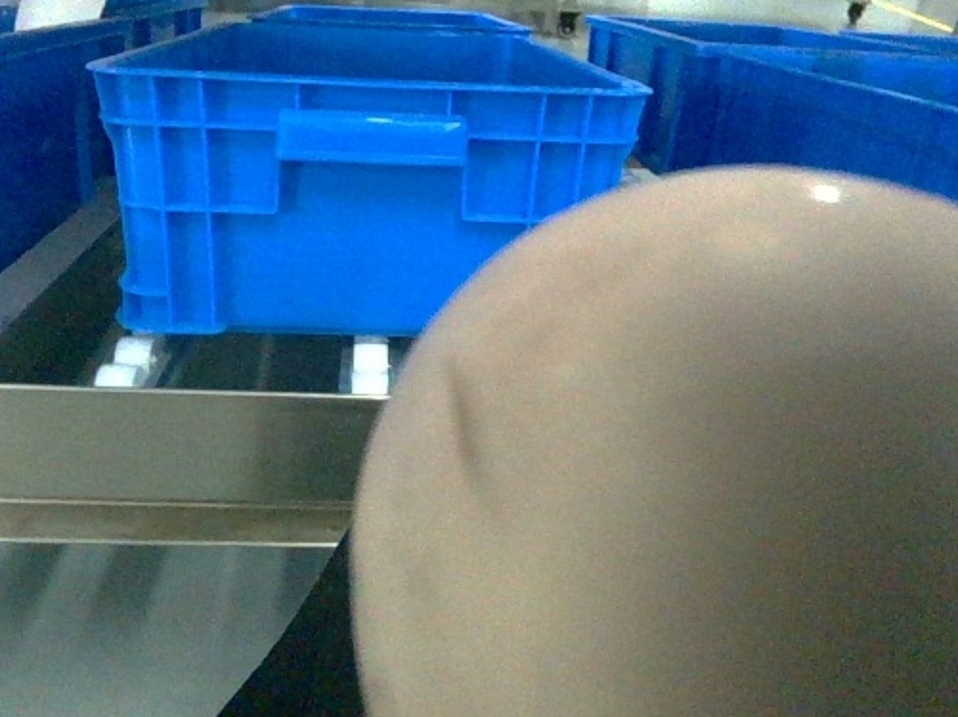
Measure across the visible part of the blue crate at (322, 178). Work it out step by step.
Actual size: about 29.2 cm
Edges: (119, 178), (618, 178)
Apparent size = 618 - 119 = 499 px
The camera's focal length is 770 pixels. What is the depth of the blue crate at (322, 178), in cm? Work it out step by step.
Distance = focal length * actual size / apparent size = 770 * 29.2 / 499 = 45.1 cm
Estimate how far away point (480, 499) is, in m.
0.072
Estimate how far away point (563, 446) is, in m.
0.068
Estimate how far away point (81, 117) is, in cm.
64.5
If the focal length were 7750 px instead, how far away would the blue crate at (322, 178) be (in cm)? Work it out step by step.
Distance = focal length * actual size / apparent size = 7750 * 29.2 / 499 = 453.5 cm
